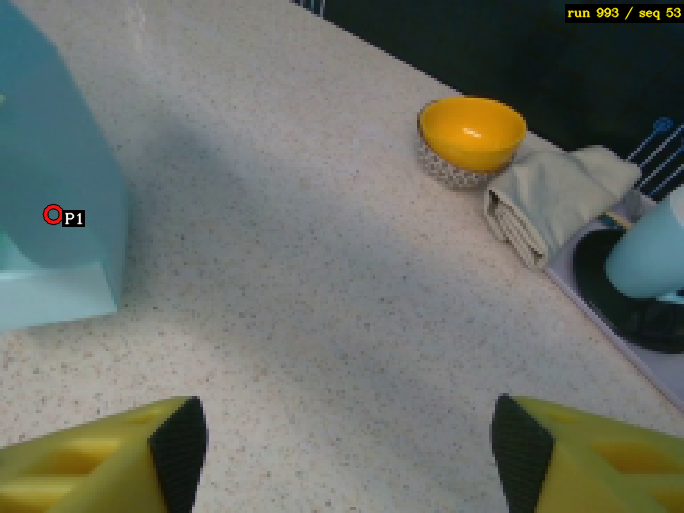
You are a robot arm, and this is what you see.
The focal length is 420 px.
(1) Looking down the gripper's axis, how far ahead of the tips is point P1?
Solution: about 0.153 metres
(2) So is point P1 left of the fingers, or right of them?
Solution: left
